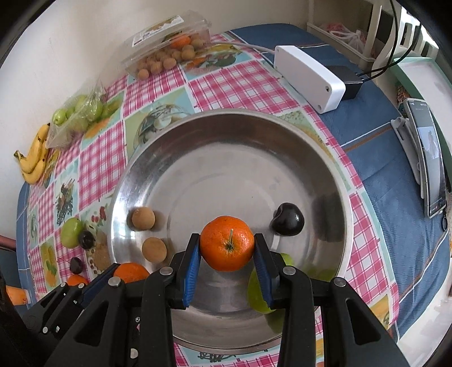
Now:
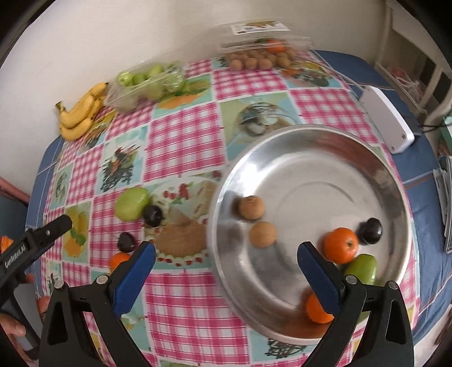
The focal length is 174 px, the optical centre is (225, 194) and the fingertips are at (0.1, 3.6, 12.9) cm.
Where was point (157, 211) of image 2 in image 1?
[85, 236]
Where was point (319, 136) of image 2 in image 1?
[202, 124]
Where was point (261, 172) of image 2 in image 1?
[149, 180]
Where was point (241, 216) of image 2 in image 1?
[136, 229]
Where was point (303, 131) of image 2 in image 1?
[184, 125]
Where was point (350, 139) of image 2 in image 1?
[243, 115]
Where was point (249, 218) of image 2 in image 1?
[140, 229]
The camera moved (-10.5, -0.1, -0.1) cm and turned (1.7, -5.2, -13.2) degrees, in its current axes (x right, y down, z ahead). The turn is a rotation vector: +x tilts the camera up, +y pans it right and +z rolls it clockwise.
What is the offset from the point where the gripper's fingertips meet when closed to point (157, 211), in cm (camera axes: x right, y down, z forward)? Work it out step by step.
Match in image 1: (85, 236)
Lens distortion: too large to triangulate
Estimated depth ~ 19.8 cm
Right of the camera ~ -8.2 cm
Down from the camera ~ 2.1 cm
Offset = (right, down, depth) - fingertips = (-8.2, 2.1, 19.8) - (0.1, 3.6, 12.9) = (-8.3, -1.5, 6.9) cm
Between the fingers? no
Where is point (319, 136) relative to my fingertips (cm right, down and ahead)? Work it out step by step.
Match in image 1: (202, 124)
Lens distortion: too large to triangulate
Estimated depth ~ 17.8 cm
Right of the camera ~ 11.3 cm
Down from the camera ~ -6.9 cm
Offset = (right, down, depth) - fingertips = (11.3, -6.9, 17.8) - (0.1, 3.6, 12.9) = (11.2, -10.5, 4.9) cm
Between the fingers? no
